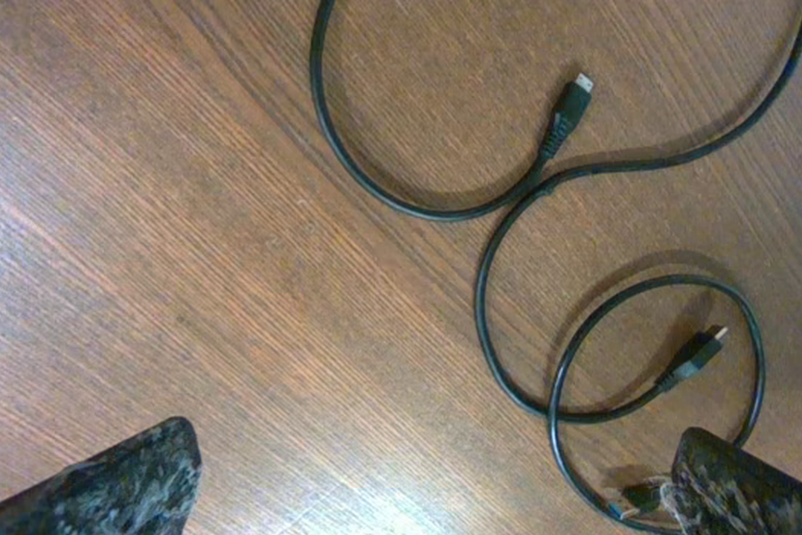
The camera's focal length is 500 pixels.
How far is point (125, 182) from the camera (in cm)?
21.9
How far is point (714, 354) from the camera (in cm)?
30.2
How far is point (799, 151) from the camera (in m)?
0.302
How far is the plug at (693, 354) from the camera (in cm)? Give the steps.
Physical span ≈ 5.5 cm
Edges: (661, 387), (723, 326)
Span in pixels = sqrt((723 - 661)^2 + (387 - 326)^2) = 87 px
Depth = focal length * physical span / span in pixels = 500 * 5.5 / 87 = 31.6 cm
